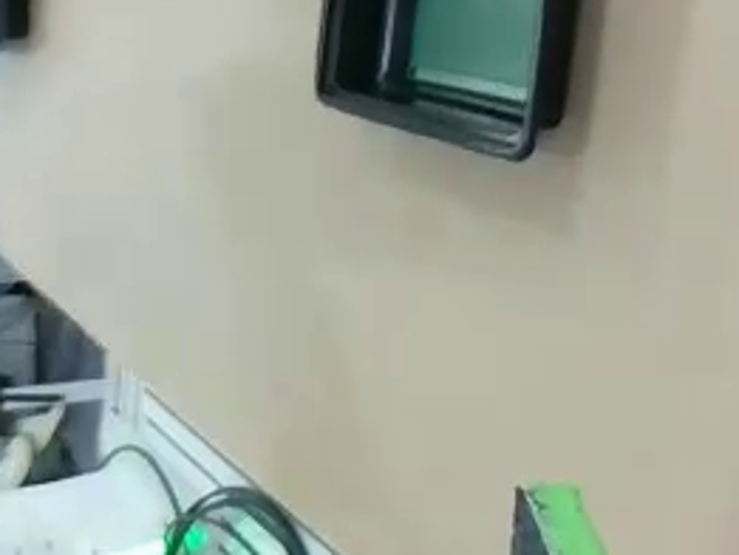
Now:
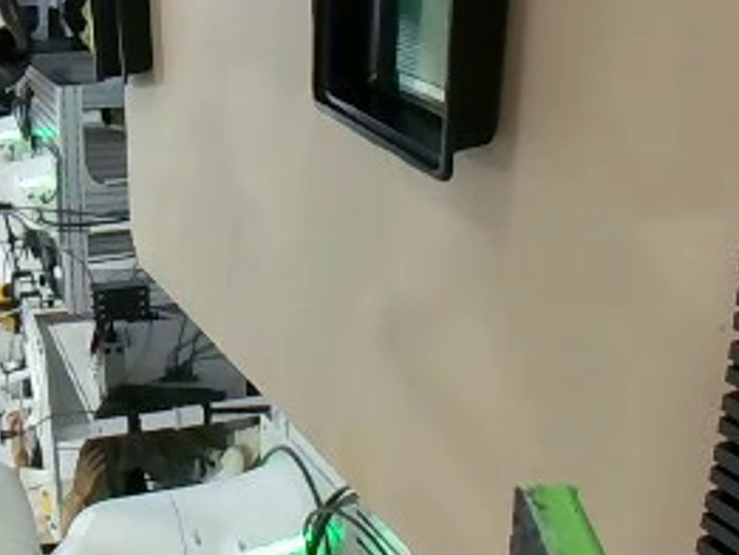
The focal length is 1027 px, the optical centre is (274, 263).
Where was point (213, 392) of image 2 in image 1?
[2, 377]
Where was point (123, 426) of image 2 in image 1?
out of view
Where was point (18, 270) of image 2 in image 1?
out of view
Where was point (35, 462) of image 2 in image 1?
out of view
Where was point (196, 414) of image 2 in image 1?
out of view
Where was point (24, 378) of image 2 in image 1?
out of view
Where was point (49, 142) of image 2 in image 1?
out of view
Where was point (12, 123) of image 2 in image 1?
out of view
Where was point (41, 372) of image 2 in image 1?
out of view
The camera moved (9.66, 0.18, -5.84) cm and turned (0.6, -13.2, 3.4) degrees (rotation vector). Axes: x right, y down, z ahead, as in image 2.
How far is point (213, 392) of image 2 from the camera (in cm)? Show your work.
Same point in image 1: (2, 377)
Lens distortion: too large to triangulate
Estimated depth ≈ 309.0 cm
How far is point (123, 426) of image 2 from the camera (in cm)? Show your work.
Same point in image 1: out of view, so can't triangulate
Estimated depth ≈ 279.6 cm
